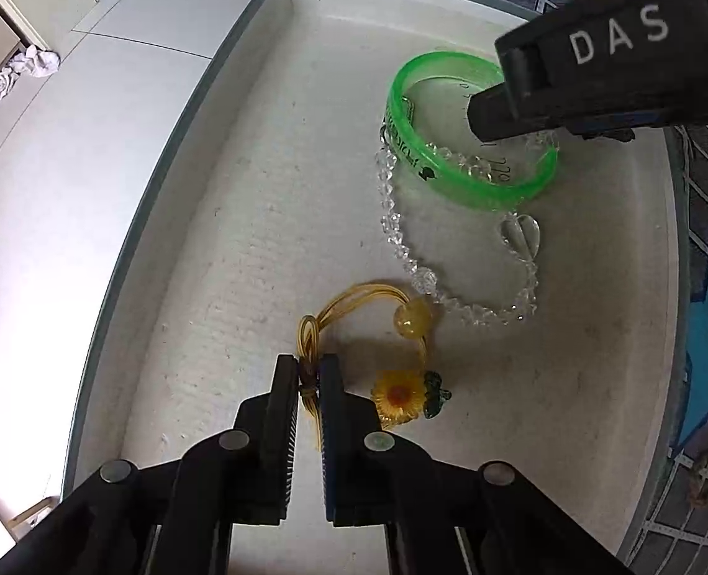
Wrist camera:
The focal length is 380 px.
Report the depth value at point (408, 127).
Around 13.0 centimeters

Camera distance of point (378, 359)?
Around 13.2 centimeters

Which would the camera see as farther away: the shallow white tray near (207, 241) or point (31, 289)?
Point (31, 289)

